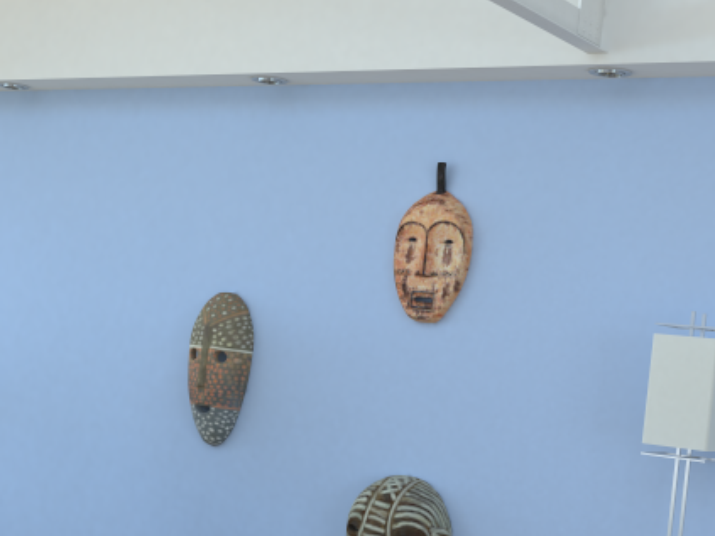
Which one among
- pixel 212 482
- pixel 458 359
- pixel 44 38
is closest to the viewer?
pixel 458 359

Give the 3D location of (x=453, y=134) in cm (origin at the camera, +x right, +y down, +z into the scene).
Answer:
(30, -42, 484)

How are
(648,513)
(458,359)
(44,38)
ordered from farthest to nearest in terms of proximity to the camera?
(44,38) → (458,359) → (648,513)

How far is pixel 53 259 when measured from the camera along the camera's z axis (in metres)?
5.67

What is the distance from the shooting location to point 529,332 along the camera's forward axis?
182 inches

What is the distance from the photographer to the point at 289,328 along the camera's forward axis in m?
5.08

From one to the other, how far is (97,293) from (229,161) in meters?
0.74

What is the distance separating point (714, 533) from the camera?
14.1ft

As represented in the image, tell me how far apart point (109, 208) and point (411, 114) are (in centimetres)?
129

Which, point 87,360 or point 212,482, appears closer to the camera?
point 212,482

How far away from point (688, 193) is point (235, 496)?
5.98 ft

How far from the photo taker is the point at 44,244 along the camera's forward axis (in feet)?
18.7

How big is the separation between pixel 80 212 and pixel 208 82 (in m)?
0.77

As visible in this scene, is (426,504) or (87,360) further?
(87,360)

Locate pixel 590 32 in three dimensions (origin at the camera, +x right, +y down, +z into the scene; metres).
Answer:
(0.64, -0.65, 4.33)

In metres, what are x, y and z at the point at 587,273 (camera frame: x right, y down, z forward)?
(0.68, 0.02, 4.56)

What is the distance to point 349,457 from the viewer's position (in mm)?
4914

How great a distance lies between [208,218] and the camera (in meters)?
5.30

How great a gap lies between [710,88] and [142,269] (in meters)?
2.11

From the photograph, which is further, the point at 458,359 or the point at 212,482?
the point at 212,482

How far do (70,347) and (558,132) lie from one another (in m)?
2.05

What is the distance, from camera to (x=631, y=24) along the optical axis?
4.36 metres

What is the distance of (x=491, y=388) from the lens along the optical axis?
468 centimetres
